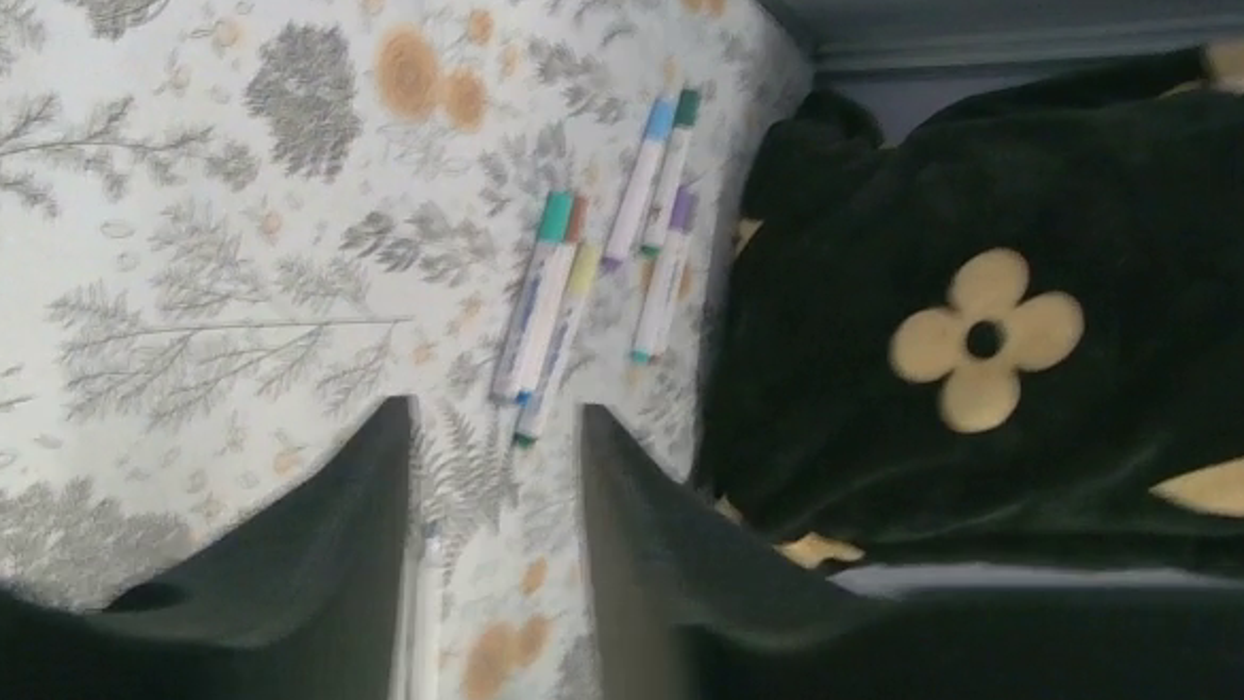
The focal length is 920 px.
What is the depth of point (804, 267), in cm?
64.2
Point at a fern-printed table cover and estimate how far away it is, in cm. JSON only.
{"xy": [124, 71], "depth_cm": 30.1}
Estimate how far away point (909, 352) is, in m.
0.591
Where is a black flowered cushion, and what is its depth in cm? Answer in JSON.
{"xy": [1064, 356], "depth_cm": 54.2}
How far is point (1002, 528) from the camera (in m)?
0.614
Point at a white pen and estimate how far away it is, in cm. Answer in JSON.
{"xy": [632, 209], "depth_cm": 56.5}
